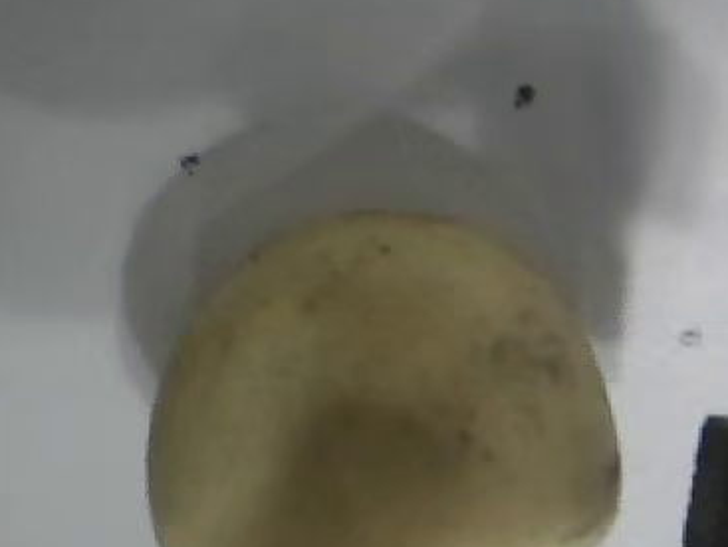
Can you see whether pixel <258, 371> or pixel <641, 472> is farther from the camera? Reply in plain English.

Of pixel <258, 371> and pixel <641, 472>, the camera is farther from pixel <641, 472>.

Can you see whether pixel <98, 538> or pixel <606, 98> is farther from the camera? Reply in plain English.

Of pixel <98, 538> and pixel <606, 98>, the camera is farther from pixel <98, 538>.

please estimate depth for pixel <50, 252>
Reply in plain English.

Looking through the camera, pixel <50, 252> is about 144 millimetres away.

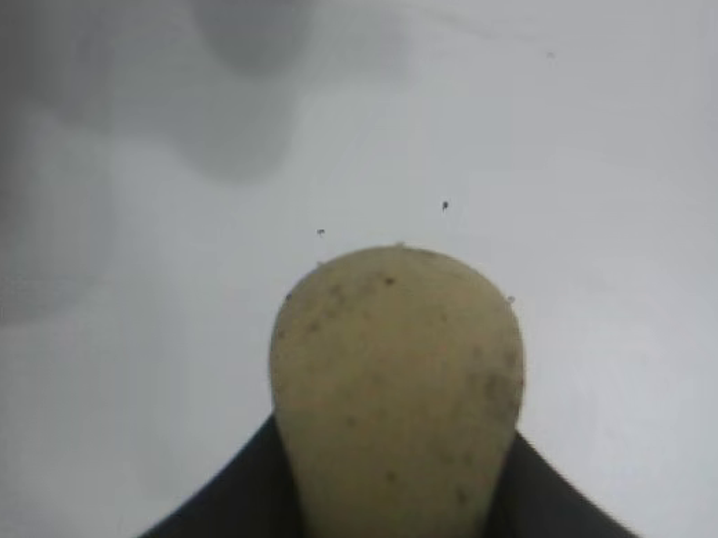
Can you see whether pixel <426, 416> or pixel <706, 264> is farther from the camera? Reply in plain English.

Of pixel <426, 416> and pixel <706, 264>, the camera is farther from pixel <706, 264>.

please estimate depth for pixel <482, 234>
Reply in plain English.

Looking through the camera, pixel <482, 234> is about 263 millimetres away.

